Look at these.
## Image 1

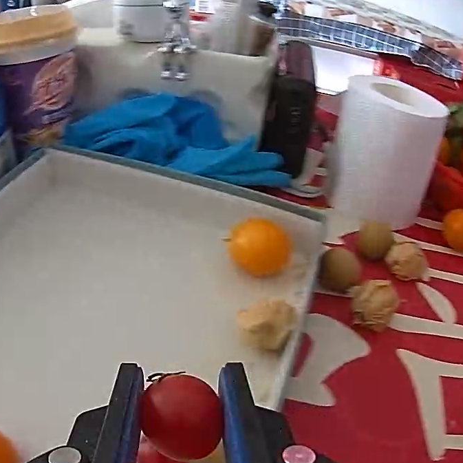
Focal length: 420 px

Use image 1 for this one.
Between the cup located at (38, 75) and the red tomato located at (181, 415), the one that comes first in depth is the red tomato.
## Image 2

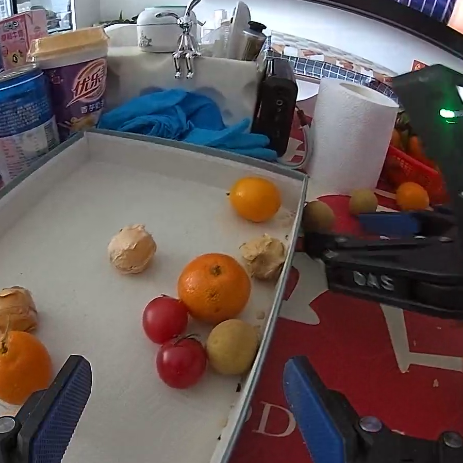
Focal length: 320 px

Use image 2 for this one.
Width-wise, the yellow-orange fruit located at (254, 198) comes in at 3.8 cm.
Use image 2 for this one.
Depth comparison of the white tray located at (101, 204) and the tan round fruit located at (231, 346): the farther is the white tray.
